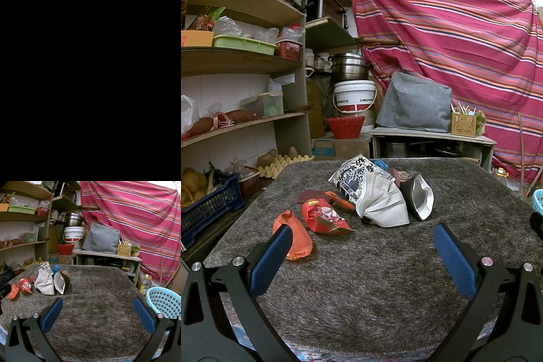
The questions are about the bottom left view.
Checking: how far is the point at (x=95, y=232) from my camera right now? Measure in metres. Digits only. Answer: 0.957
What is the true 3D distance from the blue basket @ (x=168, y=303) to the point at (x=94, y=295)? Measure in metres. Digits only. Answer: 0.411
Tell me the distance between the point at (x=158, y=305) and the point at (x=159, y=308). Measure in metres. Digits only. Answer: 0.025
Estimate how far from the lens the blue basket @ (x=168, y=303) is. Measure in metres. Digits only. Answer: 0.290
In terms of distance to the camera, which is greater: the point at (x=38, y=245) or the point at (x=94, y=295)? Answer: point at (x=38, y=245)
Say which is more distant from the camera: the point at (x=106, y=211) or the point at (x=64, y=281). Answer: point at (x=106, y=211)
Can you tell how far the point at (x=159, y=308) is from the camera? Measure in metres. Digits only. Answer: 0.330
